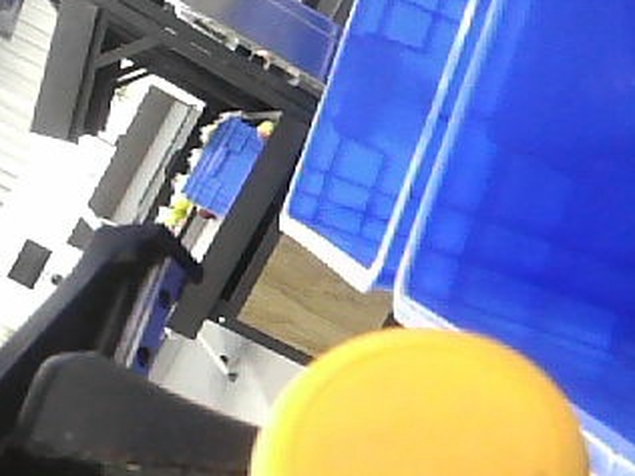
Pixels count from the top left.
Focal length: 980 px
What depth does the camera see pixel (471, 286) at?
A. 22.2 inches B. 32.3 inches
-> A
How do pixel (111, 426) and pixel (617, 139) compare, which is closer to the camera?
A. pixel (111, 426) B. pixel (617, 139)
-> A
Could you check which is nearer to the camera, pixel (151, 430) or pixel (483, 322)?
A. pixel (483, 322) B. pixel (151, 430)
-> B
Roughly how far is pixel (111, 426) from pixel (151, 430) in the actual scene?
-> 0.3 inches
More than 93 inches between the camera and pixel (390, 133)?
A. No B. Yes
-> A
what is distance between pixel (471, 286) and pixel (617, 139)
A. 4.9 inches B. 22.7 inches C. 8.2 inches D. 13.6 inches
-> A
